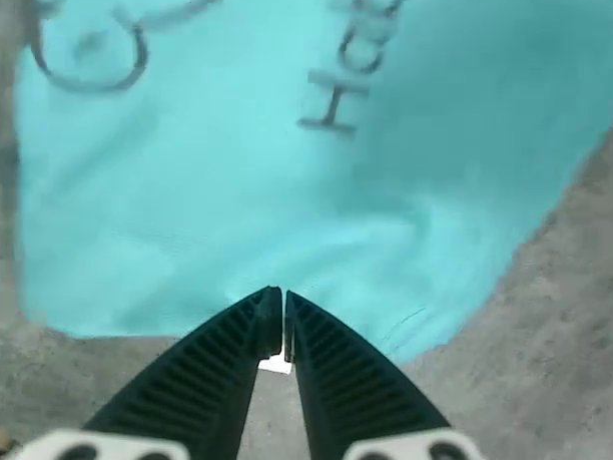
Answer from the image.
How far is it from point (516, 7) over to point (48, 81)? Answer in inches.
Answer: 6.0
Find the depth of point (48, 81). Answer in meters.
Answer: 0.151
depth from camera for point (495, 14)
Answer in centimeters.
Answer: 13.8
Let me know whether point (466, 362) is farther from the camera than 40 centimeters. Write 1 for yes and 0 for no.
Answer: 0
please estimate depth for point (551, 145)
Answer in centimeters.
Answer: 15.7
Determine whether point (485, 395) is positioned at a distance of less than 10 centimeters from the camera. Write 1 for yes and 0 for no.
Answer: 0
